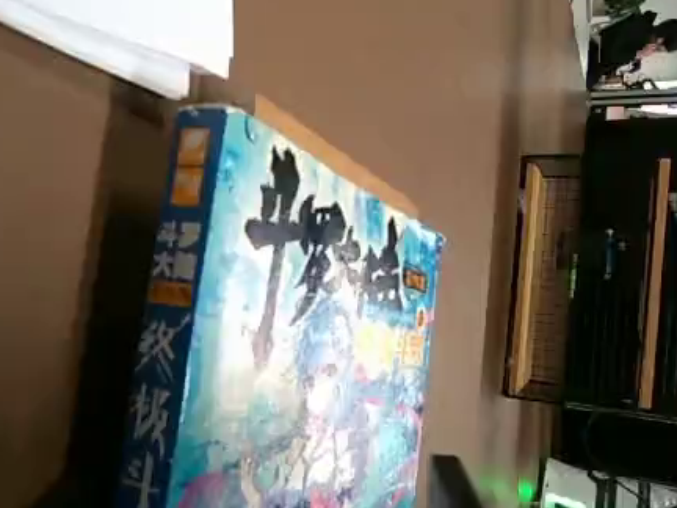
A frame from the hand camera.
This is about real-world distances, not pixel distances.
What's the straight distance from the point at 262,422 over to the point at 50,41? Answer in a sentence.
Taking depth into account, the point at 262,422 and the point at 50,41 are 98 millimetres apart.
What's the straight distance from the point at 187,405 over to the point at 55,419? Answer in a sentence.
Taking depth into account, the point at 187,405 and the point at 55,419 are 36 millimetres apart.
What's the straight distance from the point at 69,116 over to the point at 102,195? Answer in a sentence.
Taking depth into account, the point at 69,116 and the point at 102,195 are 20 millimetres apart.
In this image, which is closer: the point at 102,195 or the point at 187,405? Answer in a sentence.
Weighing the point at 102,195 against the point at 187,405 for camera distance, the nearer is the point at 187,405.
